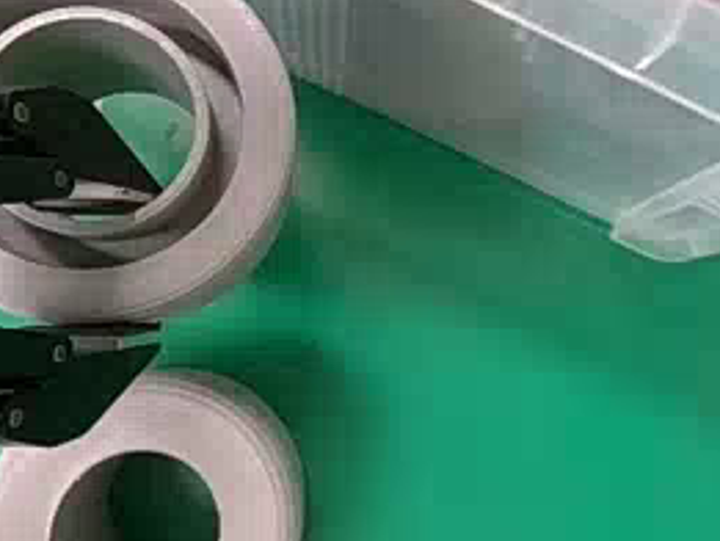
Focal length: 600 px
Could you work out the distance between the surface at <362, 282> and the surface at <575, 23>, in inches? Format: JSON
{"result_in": 5.6}
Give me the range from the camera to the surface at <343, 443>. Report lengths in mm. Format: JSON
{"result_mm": 243}
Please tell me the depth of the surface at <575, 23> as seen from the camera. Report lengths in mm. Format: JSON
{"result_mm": 134}
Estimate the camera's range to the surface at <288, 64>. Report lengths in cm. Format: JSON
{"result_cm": 25.2}
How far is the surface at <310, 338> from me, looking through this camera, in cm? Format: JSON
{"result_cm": 24.8}
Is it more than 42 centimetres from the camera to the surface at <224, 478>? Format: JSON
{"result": false}
